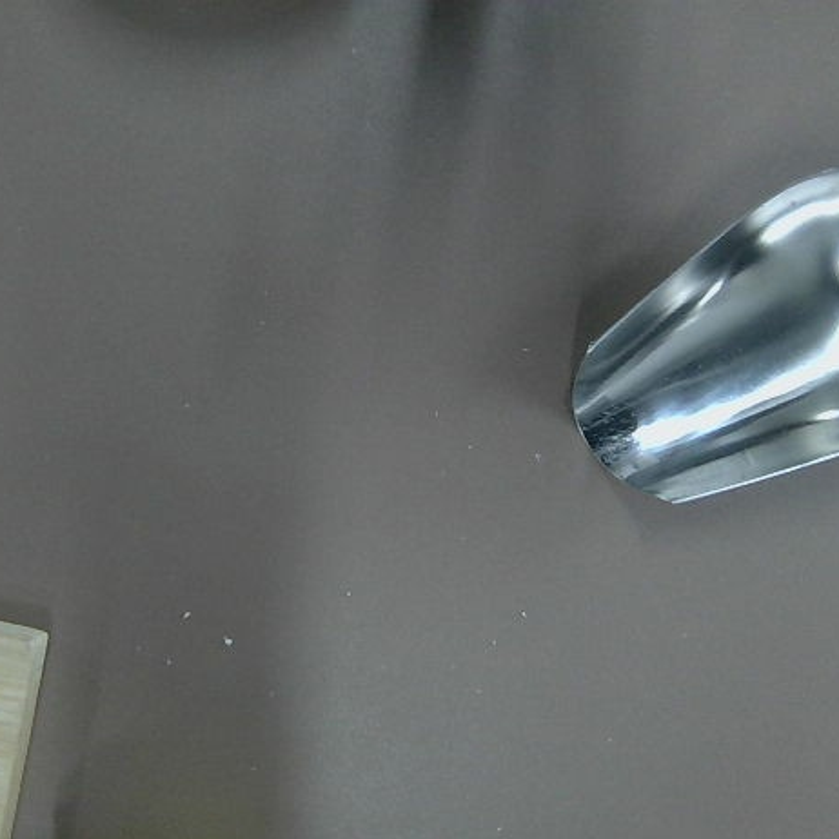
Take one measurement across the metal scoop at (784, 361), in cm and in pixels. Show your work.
Real size ≈ 9.3 cm
Opposite edges: (738, 222), (818, 460)
Size in pixels = √((818 - 738)² + (460 - 222)²) = 251 px
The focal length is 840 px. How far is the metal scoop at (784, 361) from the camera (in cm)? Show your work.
Distance from the camera = focal length · real size / size in pixels = 840 · 9.3 / 251 = 31.1 cm
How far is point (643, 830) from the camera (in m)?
0.33
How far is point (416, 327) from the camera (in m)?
0.33
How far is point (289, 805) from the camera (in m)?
0.33
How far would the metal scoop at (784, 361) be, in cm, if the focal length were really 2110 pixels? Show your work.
Distance from the camera = focal length · real size / size in pixels = 2110 · 9.3 / 251 = 78.2 cm
